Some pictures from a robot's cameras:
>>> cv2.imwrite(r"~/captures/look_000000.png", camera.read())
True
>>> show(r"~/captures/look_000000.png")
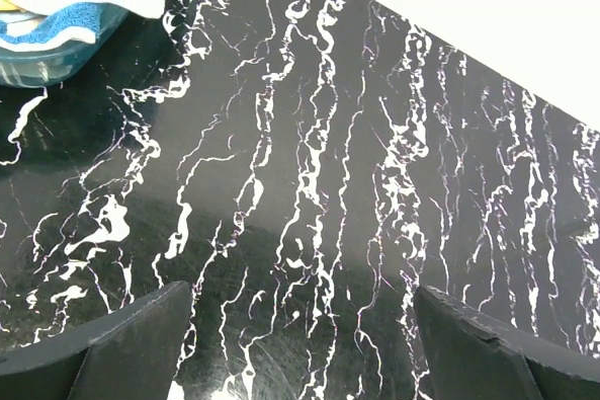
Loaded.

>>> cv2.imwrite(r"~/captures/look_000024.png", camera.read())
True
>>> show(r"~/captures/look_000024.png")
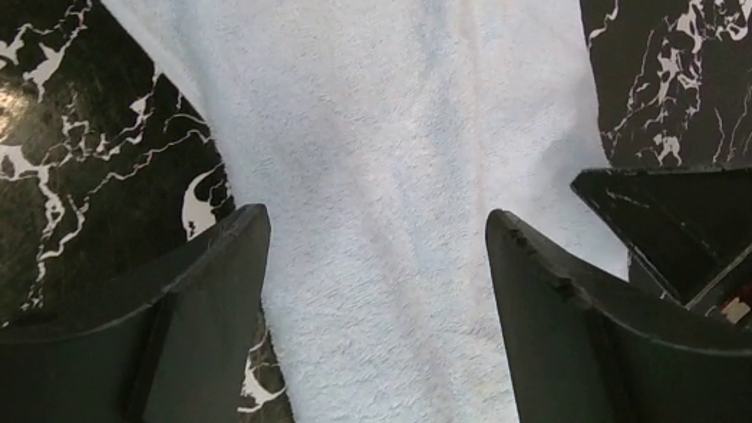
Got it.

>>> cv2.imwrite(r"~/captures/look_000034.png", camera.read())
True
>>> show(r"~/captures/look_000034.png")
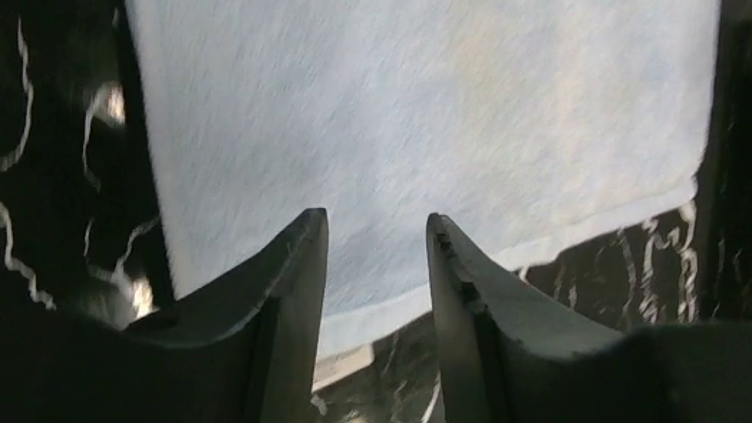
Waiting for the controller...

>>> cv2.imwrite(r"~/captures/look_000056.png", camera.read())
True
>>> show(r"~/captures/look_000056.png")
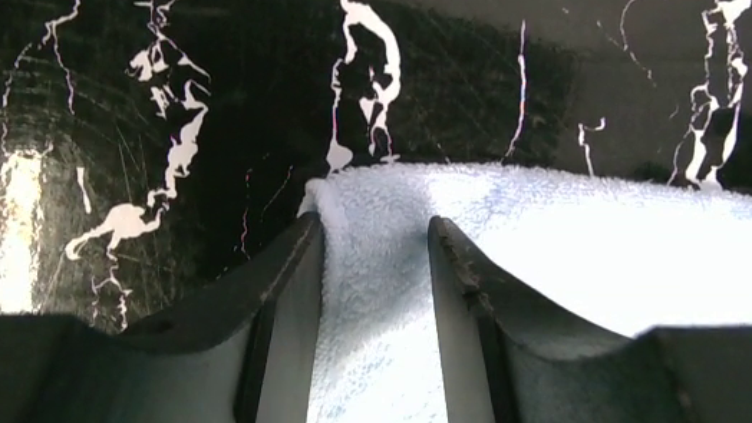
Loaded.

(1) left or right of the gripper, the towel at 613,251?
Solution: right
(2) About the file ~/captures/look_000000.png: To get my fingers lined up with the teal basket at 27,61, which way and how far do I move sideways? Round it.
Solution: left: 0.19 m
